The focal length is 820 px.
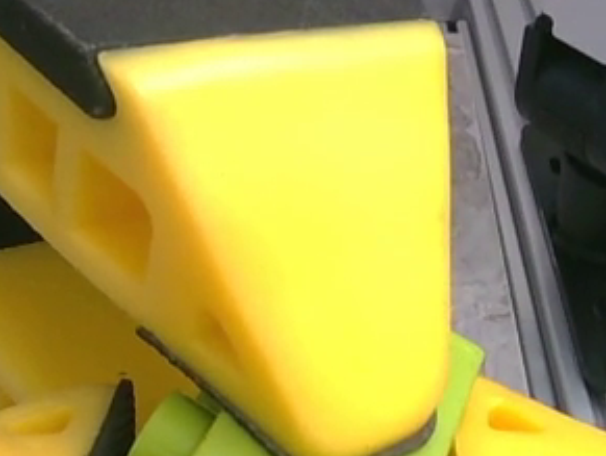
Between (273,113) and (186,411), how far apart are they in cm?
2.8

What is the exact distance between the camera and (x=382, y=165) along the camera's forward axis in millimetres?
73

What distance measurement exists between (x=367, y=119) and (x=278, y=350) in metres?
0.021

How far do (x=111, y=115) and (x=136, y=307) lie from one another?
1.9cm

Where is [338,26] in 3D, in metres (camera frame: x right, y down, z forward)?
(0.003, -0.018, 0.073)

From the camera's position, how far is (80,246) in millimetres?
77

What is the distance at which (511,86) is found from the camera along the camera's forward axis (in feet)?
1.974

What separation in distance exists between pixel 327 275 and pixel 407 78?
0.065 feet

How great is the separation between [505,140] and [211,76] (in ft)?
1.707

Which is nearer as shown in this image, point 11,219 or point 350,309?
point 350,309

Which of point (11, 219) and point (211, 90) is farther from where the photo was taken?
point (11, 219)

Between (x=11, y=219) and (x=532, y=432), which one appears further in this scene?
(x=11, y=219)

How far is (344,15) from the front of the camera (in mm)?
75

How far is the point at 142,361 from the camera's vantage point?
0.107 metres

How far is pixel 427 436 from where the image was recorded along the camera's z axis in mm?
76

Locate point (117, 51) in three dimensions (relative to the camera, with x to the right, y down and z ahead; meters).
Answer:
(-0.015, -0.014, 0.063)

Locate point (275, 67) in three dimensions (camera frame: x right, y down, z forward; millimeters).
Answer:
(-2, -14, 68)

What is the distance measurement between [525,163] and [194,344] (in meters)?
0.497

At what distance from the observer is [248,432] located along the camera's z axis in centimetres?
7.2

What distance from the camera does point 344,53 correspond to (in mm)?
72

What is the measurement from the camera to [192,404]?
3.02 inches
